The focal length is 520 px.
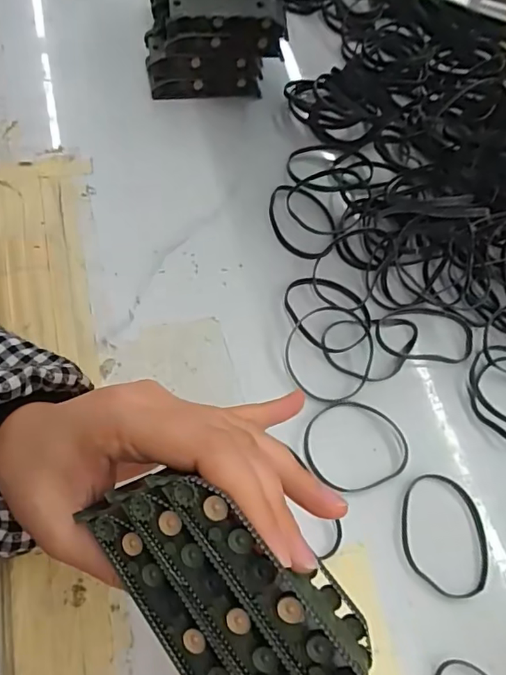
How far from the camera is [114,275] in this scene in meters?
0.350

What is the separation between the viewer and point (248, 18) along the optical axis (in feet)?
1.395

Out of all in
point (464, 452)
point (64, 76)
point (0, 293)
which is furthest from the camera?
point (64, 76)

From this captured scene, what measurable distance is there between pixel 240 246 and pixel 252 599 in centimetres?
27.4

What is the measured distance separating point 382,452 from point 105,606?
0.617ft

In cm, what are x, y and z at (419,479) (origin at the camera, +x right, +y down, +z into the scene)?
(9.4, 8.7, 33.1)

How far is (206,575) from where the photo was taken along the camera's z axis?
0.163m

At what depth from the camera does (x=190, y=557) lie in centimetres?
16.4

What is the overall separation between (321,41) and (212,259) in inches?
11.78

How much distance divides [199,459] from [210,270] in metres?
0.224

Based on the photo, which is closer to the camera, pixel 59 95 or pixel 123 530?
pixel 123 530

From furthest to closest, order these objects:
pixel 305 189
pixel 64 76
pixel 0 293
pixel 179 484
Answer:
pixel 64 76 → pixel 305 189 → pixel 0 293 → pixel 179 484

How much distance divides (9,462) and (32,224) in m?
0.217

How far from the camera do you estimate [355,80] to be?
0.496 metres

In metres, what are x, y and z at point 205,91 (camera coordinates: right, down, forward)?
(-0.049, -0.209, 0.465)

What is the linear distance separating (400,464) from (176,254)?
20.2cm

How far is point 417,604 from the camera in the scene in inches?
11.54

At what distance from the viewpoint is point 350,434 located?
0.336 metres

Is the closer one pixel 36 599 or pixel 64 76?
pixel 36 599

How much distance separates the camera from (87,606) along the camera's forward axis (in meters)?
0.244

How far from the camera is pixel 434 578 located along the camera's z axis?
303mm

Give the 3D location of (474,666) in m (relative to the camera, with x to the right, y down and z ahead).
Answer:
(0.111, 0.173, 0.284)
